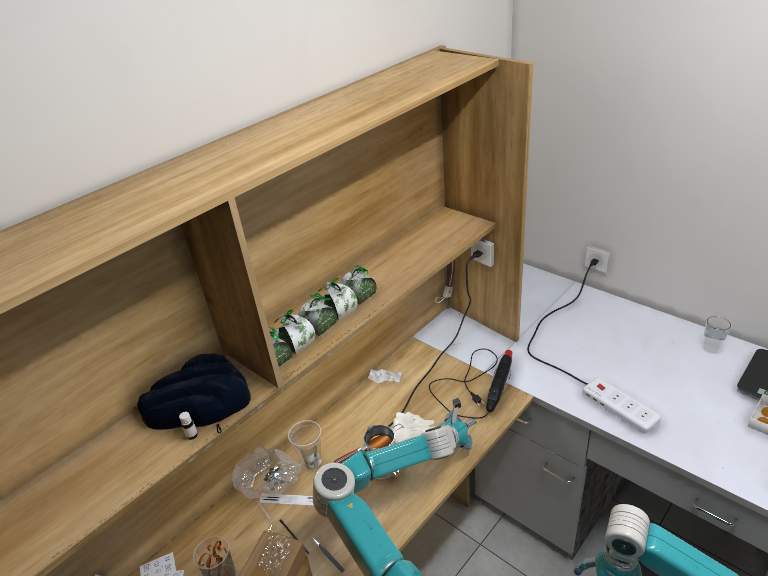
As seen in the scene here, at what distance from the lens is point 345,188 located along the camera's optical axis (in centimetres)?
161.4

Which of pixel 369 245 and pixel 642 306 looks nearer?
pixel 369 245

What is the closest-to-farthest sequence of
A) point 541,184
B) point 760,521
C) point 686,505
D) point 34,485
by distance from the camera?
point 34,485, point 760,521, point 686,505, point 541,184

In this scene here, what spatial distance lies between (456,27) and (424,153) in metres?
0.37

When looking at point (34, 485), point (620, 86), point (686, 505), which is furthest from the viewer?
point (620, 86)

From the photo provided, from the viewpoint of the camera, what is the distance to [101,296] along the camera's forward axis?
3.906 ft

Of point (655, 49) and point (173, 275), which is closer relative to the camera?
point (173, 275)

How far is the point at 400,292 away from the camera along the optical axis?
1.61 m

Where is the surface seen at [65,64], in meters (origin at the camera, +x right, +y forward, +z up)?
(-0.537, 1.022, 0.377)

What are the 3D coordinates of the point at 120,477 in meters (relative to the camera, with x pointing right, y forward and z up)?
(-0.519, 1.193, -0.373)

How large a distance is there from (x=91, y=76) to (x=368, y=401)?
1.20 m

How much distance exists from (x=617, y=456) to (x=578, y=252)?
79.5cm

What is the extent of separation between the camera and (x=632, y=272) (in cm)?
213.6

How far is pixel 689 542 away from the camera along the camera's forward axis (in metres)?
2.21

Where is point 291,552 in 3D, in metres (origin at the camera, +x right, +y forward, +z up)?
(-0.202, 1.320, -0.576)

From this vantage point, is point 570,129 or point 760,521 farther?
point 570,129

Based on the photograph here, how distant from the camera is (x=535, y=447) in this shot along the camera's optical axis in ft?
6.52

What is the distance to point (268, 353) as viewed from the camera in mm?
1296

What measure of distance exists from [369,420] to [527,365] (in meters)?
0.54

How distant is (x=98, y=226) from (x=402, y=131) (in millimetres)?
943

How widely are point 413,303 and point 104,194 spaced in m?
1.15

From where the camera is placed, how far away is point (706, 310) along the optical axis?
201.8 centimetres

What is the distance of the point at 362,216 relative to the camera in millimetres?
1705
